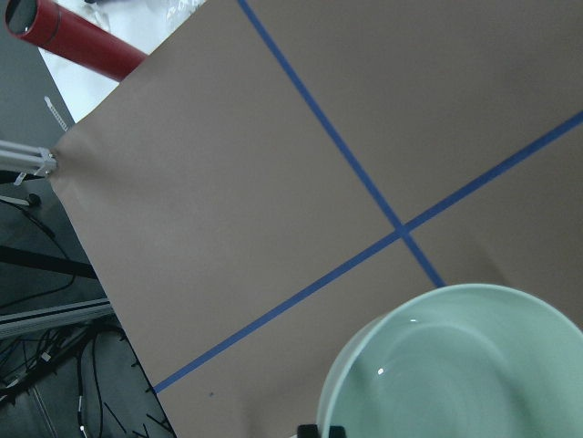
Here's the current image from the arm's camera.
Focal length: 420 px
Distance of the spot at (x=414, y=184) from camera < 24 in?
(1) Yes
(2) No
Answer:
1
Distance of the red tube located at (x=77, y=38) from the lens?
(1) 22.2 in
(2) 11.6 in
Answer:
1
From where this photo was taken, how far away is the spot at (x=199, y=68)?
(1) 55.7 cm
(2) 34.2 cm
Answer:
1
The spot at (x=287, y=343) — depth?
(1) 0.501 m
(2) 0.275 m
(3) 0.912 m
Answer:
1
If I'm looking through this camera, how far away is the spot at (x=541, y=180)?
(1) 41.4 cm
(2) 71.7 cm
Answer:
1
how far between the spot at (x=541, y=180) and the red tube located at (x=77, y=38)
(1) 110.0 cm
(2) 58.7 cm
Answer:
2
